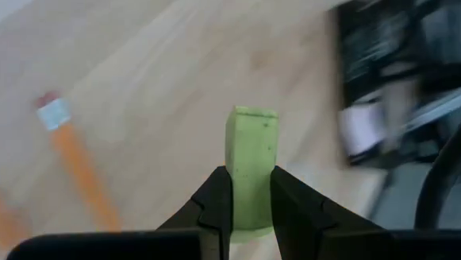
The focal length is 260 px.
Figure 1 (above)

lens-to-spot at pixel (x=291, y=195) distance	7.7cm.
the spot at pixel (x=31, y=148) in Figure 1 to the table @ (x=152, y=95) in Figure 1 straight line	8.0cm.
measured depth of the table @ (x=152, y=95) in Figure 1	18.7cm.
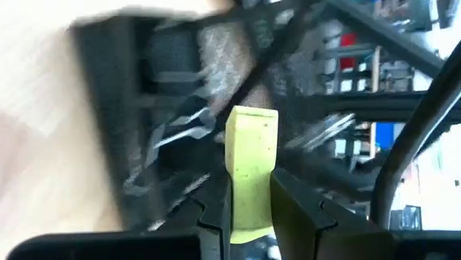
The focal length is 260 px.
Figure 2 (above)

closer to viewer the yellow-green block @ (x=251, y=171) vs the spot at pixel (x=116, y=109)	The yellow-green block @ (x=251, y=171).
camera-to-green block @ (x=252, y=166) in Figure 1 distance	9.5cm.
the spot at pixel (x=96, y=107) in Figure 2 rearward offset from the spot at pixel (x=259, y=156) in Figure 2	3.6cm.
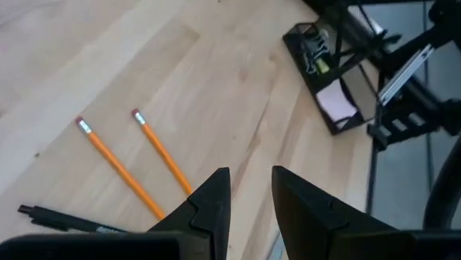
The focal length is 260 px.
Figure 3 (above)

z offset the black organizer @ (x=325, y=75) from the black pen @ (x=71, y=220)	23.7cm.
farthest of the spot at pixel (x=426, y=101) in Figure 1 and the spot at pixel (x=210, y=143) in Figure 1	The spot at pixel (x=426, y=101) in Figure 1.
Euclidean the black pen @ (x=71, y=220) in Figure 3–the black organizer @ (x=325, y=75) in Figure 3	43.1cm.
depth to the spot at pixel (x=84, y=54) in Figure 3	28.8cm.
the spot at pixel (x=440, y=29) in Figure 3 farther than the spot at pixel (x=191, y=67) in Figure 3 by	15.9cm.
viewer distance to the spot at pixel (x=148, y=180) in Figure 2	14.9cm.
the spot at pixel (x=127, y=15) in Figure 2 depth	14.1cm.
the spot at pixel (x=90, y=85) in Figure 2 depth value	13.0cm.
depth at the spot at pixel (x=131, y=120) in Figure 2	14.1cm.
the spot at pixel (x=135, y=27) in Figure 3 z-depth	33.4cm.
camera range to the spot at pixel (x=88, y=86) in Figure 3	27.8cm.
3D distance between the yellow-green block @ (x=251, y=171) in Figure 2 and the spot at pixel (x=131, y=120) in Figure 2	8.0cm.
